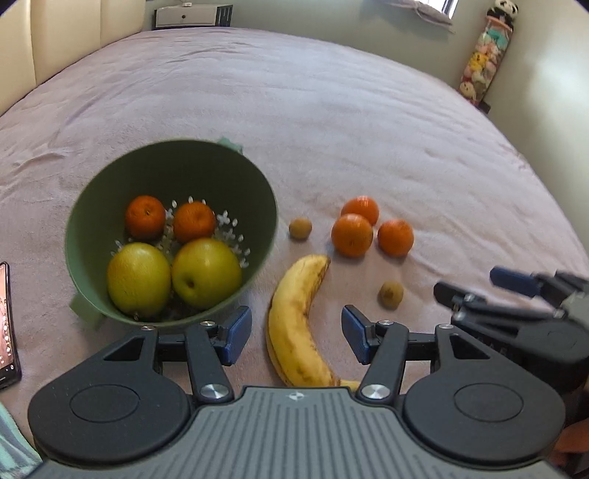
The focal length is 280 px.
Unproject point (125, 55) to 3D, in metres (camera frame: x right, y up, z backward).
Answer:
(-0.658, 0.736, -0.712)

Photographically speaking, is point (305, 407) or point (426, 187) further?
point (426, 187)

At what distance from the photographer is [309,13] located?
1542mm

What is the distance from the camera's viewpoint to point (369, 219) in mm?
321

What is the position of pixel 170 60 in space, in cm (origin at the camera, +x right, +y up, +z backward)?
(-40.7, 60.1, -67.2)

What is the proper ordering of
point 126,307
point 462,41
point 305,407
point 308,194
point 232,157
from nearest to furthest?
point 305,407 < point 126,307 < point 232,157 < point 308,194 < point 462,41

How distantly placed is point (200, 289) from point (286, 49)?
107.3cm

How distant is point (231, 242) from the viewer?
0.963 ft

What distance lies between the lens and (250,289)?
0.871 ft

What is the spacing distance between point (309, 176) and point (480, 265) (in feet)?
0.950

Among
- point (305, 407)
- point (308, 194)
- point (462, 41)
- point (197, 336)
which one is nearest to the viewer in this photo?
point (305, 407)

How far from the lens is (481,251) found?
36.1 centimetres

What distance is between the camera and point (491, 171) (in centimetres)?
57.3

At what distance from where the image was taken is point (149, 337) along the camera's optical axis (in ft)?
0.274

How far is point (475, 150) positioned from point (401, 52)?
1773 millimetres

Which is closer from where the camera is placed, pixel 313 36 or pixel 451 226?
pixel 451 226

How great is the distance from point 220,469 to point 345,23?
2.400 metres

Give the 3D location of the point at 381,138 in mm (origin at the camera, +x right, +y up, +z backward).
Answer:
(176, 221, -513)

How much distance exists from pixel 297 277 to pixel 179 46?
108.8 centimetres

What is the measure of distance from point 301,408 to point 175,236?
245mm

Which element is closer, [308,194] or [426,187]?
[308,194]

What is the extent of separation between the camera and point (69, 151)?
33.6 centimetres

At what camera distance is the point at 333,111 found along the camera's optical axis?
0.554 metres
